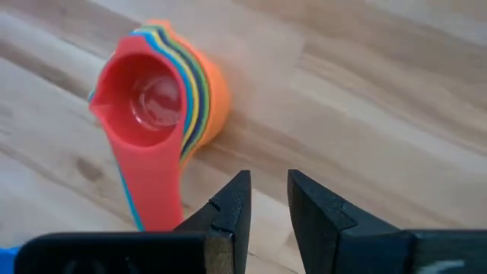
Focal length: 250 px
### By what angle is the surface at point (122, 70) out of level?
Approximately 57 degrees

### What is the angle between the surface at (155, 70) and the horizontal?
Approximately 48 degrees

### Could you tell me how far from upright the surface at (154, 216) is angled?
Approximately 79 degrees

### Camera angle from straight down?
Approximately 16 degrees

